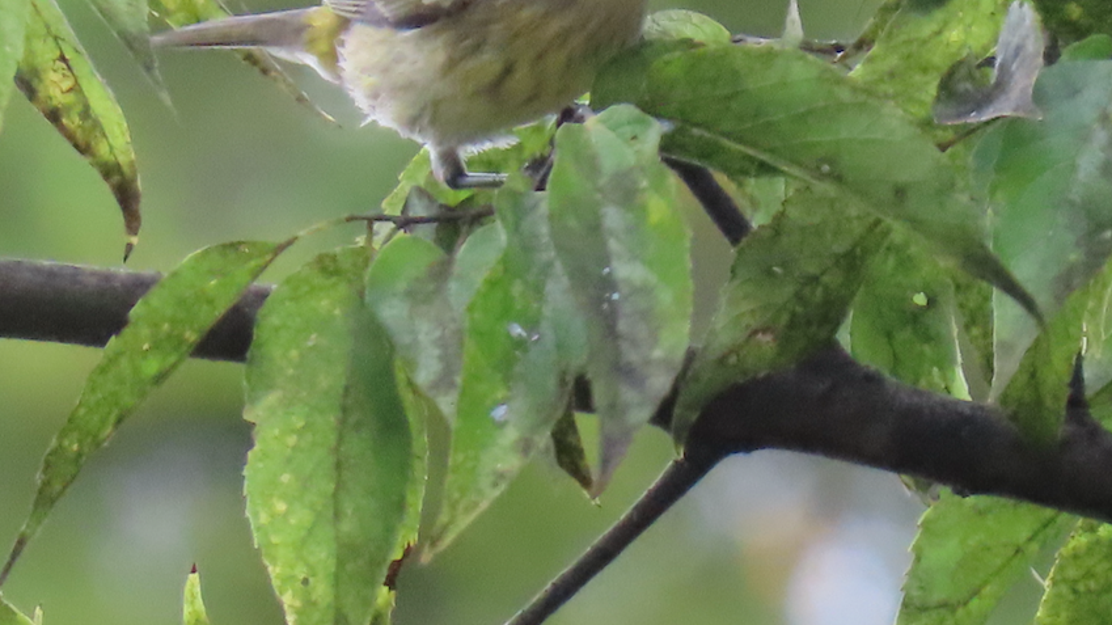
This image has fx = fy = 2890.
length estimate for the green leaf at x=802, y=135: 80 mm.
